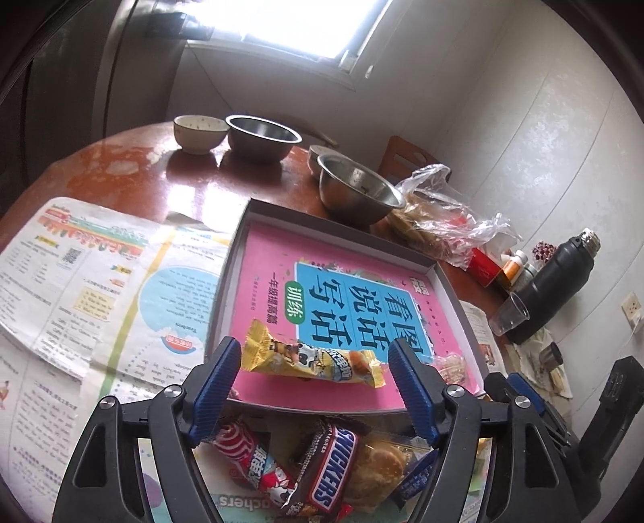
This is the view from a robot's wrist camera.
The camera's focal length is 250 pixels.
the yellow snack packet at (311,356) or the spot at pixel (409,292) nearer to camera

The yellow snack packet at (311,356).

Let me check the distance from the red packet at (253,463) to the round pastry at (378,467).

3.2 inches.

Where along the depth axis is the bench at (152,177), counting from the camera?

11.6 inches.

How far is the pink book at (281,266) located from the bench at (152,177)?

10.0 inches.

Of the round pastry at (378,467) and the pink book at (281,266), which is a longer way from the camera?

The pink book.

